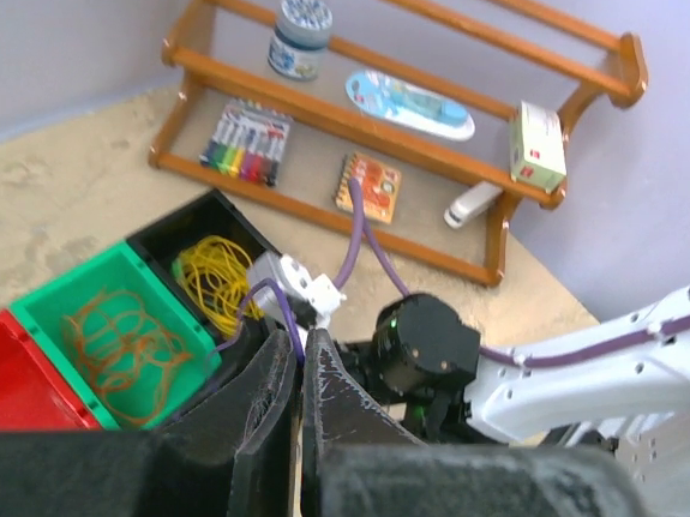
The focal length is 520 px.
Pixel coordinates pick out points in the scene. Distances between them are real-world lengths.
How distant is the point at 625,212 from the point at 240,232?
0.53 meters

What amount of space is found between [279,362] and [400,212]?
638mm

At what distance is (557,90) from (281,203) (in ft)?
1.28

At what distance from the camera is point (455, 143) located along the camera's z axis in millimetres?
638

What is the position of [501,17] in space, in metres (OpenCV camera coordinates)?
(0.175, -0.271, 0.578)

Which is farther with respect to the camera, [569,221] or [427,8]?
[569,221]

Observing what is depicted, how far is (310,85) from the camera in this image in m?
0.61

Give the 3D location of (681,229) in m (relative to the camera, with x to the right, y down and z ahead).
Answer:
(0.436, -0.037, 0.676)

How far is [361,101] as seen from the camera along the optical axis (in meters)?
0.61

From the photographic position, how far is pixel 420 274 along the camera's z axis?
0.71 metres

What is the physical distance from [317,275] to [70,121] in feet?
1.27

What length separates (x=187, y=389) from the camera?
53.3 cm

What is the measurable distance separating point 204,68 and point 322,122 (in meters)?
0.23

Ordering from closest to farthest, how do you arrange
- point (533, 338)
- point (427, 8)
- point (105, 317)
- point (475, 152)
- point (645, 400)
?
point (645, 400)
point (427, 8)
point (105, 317)
point (475, 152)
point (533, 338)

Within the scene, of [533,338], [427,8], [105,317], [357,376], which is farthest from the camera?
[533,338]

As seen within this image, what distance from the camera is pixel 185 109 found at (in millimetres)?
695

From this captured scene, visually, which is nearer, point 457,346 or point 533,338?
point 457,346

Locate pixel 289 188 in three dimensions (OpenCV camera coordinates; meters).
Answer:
(-0.076, -0.095, 0.702)

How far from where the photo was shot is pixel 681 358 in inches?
11.14

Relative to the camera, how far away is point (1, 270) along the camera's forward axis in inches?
21.42

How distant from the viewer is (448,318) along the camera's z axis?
1.207 feet

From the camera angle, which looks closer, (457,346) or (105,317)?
(457,346)

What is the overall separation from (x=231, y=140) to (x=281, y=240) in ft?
0.50
